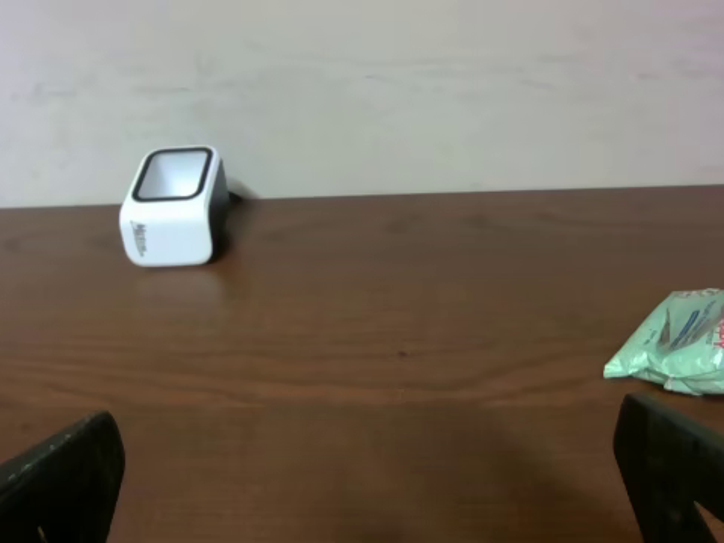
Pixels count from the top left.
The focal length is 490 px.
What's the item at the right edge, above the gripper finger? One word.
Packet
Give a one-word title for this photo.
Tabletop
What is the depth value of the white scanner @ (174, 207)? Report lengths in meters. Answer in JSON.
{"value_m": 0.451}
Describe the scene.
A dark brown wooden surface stands against a pale wall, with two separate items on it and a wide empty stretch between them. Two black gripper fingers reach in from the lower corners.
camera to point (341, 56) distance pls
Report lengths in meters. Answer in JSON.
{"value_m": 0.519}
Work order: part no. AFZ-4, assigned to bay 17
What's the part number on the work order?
AFZ-4
